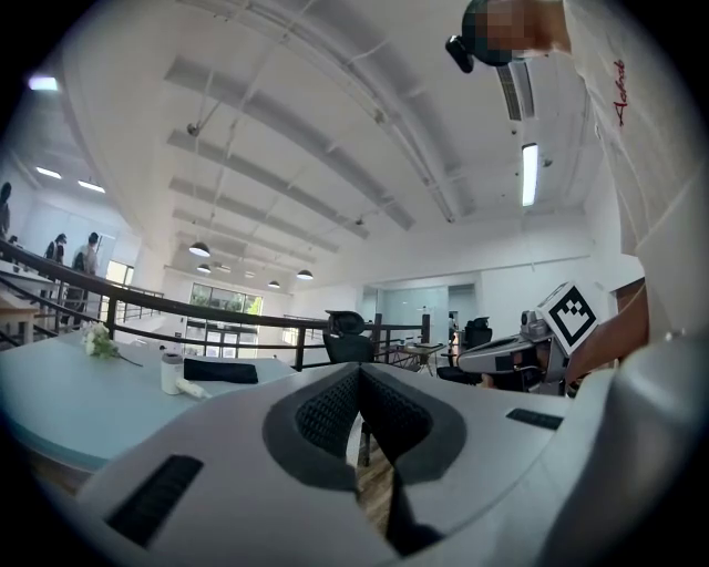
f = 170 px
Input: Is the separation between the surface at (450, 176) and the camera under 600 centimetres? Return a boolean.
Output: True
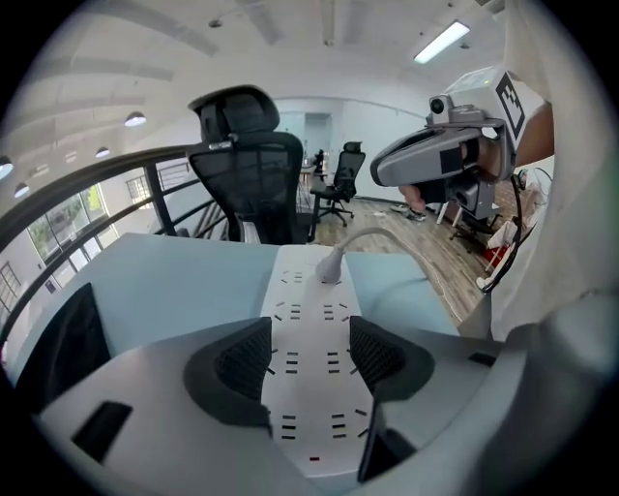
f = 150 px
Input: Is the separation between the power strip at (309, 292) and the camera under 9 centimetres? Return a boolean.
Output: False
